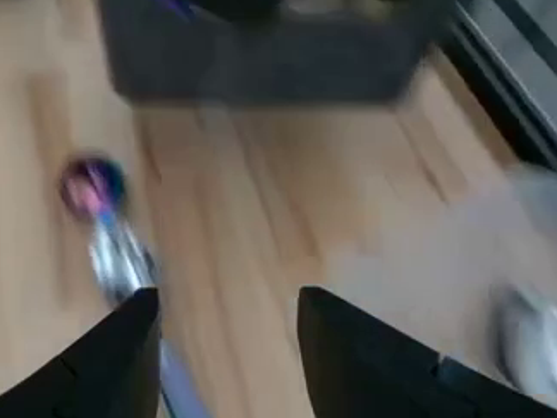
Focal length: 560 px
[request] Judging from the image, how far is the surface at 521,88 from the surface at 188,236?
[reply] 10.1 inches.
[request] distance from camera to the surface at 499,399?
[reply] 2.7 inches.
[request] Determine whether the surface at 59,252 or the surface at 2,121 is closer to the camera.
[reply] The surface at 59,252.
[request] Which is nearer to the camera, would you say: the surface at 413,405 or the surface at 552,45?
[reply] The surface at 413,405.
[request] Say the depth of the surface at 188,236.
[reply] 13.5 inches.
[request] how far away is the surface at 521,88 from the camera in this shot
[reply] 16.4 inches.
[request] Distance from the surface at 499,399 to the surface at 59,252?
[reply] 11.8 inches.
